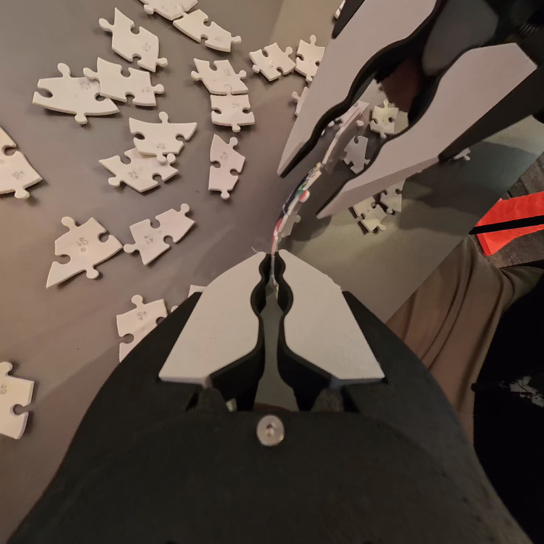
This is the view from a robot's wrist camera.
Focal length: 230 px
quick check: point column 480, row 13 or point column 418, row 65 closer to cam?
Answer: point column 480, row 13
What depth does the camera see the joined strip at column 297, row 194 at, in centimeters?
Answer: roughly 12.2cm
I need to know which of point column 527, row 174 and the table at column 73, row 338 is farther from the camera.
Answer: point column 527, row 174
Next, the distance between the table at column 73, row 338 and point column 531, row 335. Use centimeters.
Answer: roughly 37.8cm
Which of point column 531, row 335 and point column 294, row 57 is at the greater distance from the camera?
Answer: point column 531, row 335
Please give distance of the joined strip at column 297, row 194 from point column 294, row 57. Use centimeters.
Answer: roughly 15.6cm
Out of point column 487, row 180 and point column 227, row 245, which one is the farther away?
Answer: point column 487, row 180
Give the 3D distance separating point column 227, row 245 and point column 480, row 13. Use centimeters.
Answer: roughly 16.3cm
